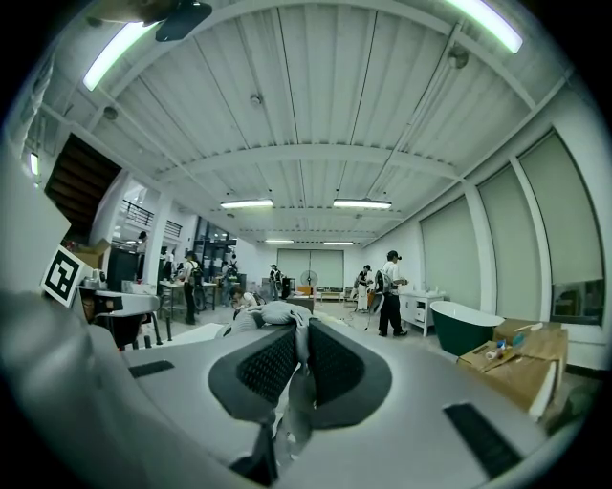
Query: What's the distance from my viewpoint to the spot at column 417, row 322?
Result: ~2.37 meters
Query: How far away from the viewer does the spot at column 309, row 157 sit?
Result: ~1.78 meters
Query: If you measured from the camera, how much farther would the spot at column 253, row 194 be than the spot at column 309, row 180?
Result: ~0.49 meters
Query: Estimate the distance between the camera and the spot at column 247, row 166.
Result: ~2.19 meters
Query: Please determine how far apart the spot at column 417, row 322 and the spot at column 247, row 166 are.
Result: ~4.48 meters
Query: camera to the spot at column 197, row 153 distance pls
Result: ~1.74 meters
Query: What distance separates the spot at column 424, row 195 from the camera?
Result: ~2.63 meters
